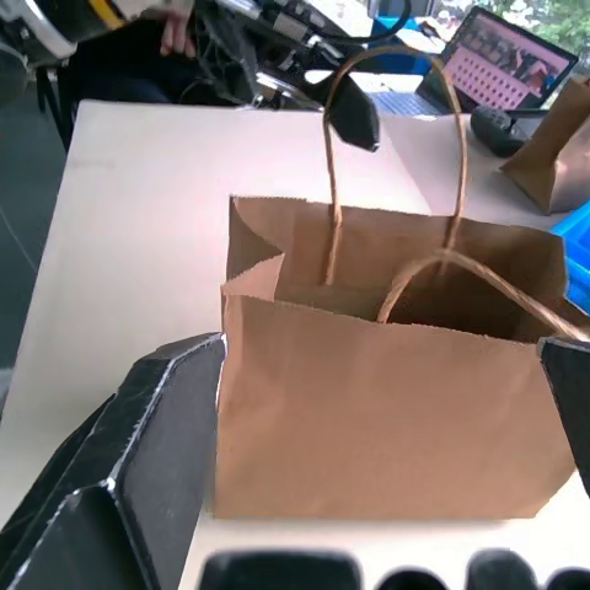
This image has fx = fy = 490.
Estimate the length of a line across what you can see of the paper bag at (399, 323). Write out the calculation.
Physical size ≈ 18.5 cm
Edges: (396, 517), (402, 212)
Size in the image = √((402 - 396)² + (517 - 212)²) = 305 px
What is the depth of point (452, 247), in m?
0.30
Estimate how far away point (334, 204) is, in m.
0.28
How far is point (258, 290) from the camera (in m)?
0.21
